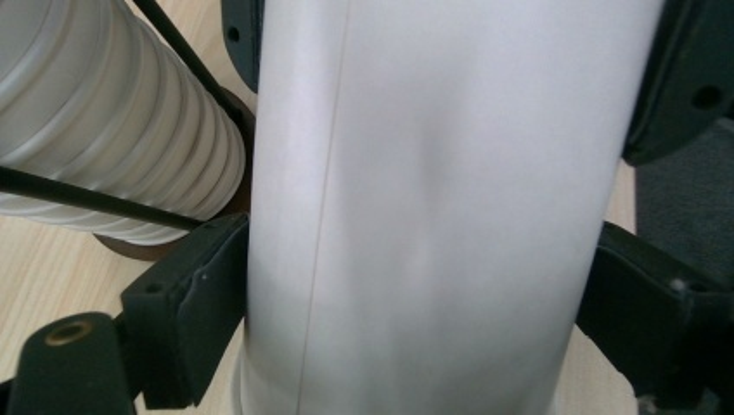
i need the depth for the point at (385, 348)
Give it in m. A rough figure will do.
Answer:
Around 0.05 m.
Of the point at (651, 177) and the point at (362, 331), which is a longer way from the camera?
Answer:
Farther: the point at (651, 177)
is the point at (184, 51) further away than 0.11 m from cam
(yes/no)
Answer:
yes
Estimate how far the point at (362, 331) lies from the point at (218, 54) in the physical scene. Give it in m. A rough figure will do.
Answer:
It comes to 0.24 m.
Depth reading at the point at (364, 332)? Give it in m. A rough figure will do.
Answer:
The point at (364, 332) sits about 0.05 m away.
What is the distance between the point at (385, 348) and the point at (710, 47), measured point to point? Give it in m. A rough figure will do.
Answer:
Best guess: 0.06 m.
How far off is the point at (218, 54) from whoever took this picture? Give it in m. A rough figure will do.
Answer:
Its depth is about 0.24 m.
